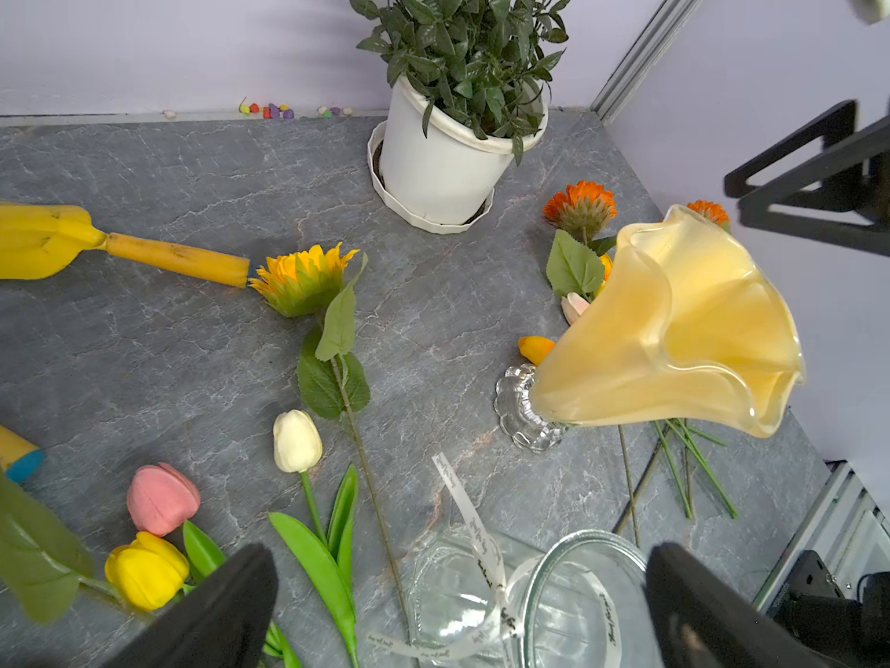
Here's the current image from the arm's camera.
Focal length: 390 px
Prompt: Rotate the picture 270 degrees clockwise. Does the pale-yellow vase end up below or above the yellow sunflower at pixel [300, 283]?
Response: Above

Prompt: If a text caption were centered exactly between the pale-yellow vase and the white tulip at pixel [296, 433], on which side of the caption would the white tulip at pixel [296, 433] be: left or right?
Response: Left

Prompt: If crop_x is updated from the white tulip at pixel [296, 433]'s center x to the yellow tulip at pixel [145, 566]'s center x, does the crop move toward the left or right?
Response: Left

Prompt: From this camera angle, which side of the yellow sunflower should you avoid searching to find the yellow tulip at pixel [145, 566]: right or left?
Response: Right

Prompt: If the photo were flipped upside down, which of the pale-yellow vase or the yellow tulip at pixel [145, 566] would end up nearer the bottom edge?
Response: The pale-yellow vase

